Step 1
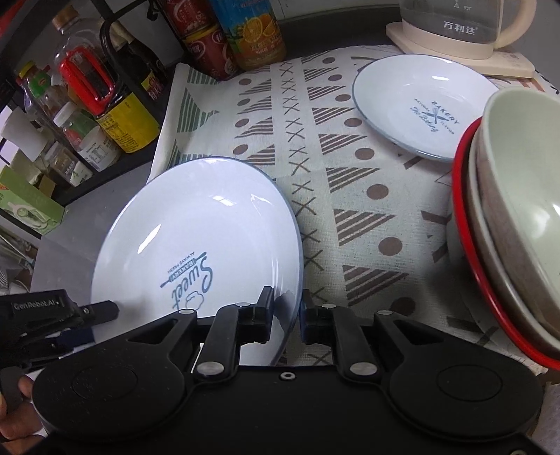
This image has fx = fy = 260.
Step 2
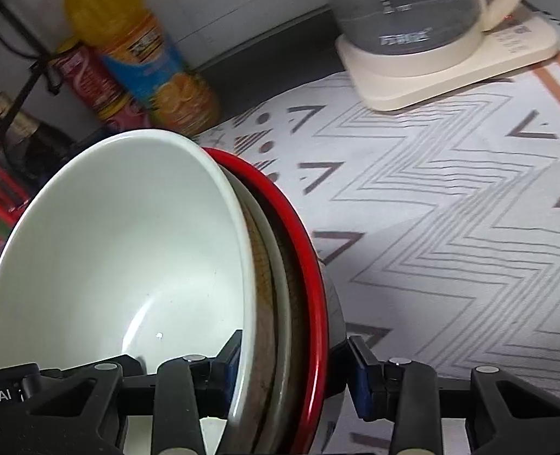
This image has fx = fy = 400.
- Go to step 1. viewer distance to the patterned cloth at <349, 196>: 20.7 cm
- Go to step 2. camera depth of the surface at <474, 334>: 23.4 cm
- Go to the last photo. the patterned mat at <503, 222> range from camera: 26.1 cm
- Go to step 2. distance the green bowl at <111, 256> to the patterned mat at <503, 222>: 25.4 cm
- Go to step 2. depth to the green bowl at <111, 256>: 17.1 cm
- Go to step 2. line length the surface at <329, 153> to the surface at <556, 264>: 22.4 cm
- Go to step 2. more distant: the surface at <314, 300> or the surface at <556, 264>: the surface at <556, 264>
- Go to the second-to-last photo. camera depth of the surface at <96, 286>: 18.3 cm
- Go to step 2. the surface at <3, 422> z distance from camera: 5.6 cm
